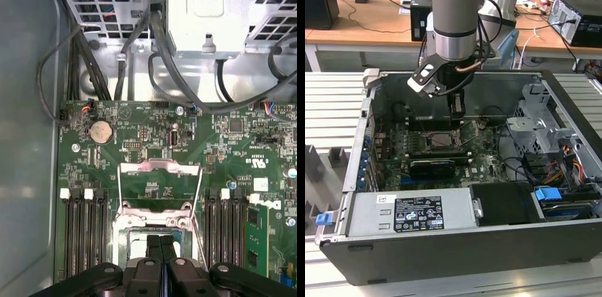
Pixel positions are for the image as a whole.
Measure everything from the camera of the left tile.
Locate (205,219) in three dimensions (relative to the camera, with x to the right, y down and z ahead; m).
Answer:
(0.050, 0.064, 0.218)

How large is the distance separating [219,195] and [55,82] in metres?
0.18

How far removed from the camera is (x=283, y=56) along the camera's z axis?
0.799ft

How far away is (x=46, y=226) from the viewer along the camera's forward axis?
207 millimetres

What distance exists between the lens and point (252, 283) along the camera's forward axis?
0.10 metres

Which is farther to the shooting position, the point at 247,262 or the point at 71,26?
the point at 71,26

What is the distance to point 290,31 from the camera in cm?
22.0

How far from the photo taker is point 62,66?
23.4 centimetres

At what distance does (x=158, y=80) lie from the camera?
241 mm

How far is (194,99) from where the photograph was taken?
7.49 inches

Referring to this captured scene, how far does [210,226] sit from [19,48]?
0.20m

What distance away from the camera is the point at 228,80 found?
24.1 centimetres

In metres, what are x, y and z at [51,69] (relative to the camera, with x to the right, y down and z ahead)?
(-0.084, -0.068, 0.212)

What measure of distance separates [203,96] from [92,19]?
0.397 feet

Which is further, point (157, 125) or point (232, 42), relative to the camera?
point (157, 125)

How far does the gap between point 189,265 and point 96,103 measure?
164 millimetres

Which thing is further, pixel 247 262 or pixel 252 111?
pixel 252 111

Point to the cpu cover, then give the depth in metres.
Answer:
(161, 166), 0.219 metres
